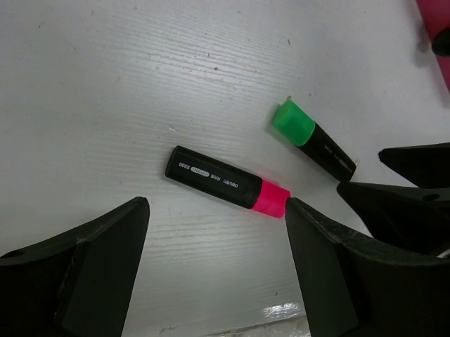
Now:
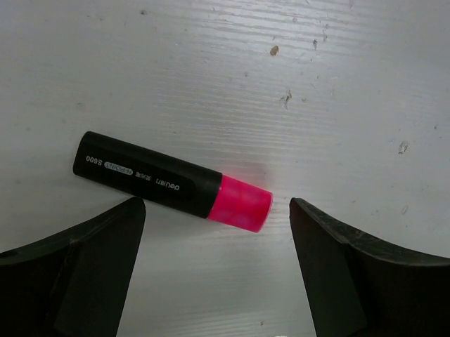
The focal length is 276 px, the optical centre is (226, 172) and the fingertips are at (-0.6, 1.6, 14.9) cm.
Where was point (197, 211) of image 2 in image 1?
[246, 203]
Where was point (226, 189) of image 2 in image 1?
[264, 188]
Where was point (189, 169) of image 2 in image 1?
[243, 174]
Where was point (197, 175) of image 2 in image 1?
[247, 178]
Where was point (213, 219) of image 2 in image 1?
[255, 209]
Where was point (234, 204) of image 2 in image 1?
[269, 198]
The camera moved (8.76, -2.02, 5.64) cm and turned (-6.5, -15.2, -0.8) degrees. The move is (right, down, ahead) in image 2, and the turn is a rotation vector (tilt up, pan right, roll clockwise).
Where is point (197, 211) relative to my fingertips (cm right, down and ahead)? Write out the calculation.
Match in image 1: (246, 203)
Lens distortion: small
With the camera's turn undone = (246, 203) rotated by (6.5, 15.2, 0.8) degrees = (322, 173)
Shift in x = 322 − 197 = 125 px
Pixels from centre = 322 − 226 = 96 px
Depth = (focal length × move right − pixels from centre × move ahead) / shift = (276 × 8.76 − 96 × 5.64) / 125 = (2417.76 − 541.44) / 125 = 1876.32 / 125 = 15.0 cm
Right of the camera = (x − centre x) × depth / focal length = (197 − 226) × 15.0 / 276 = -1.6 cm
Down from the camera = (y − centre y) × depth / focal length = (211 − 172) × 15.0 / 276 = 2.1 cm
Offset = (right, down, depth) − fingertips = (-1.6, 2.1, 15.0) − (-0.6, 1.6, 14.9) = (-1.0, 0.5, 0.1) cm
Would the fingertips close on that exact spot? yes
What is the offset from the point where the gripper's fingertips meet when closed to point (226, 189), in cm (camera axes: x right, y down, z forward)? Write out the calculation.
Match in image 1: (264, 188)
Lens distortion: small
With the camera's turn undone = (264, 188) rotated by (6.5, 15.2, 0.8) degrees = (343, 158)
Shift in x = 343 − 226 = 117 px
Pixels from centre = 343 − 226 = 117 px
Depth = (focal length × move right − pixels from centre × move ahead) / shift = (276 × 8.76 − 117 × 5.64) / 117 = (2417.76 − 659.88) / 117 = 1757.88 / 117 = 15.0 cm
Right of the camera = (x − centre x) × depth / focal length = (226 − 226) × 15.0 / 276 = 0.0 cm
Down from the camera = (y − centre y) × depth / focal length = (189 − 172) × 15.0 / 276 = 0.9 cm
Offset = (right, down, depth) − fingertips = (0.0, 0.9, 15.0) − (-0.6, 1.6, 14.9) = (0.6, -0.7, 0.1) cm
Would the fingertips close on that exact spot? maybe
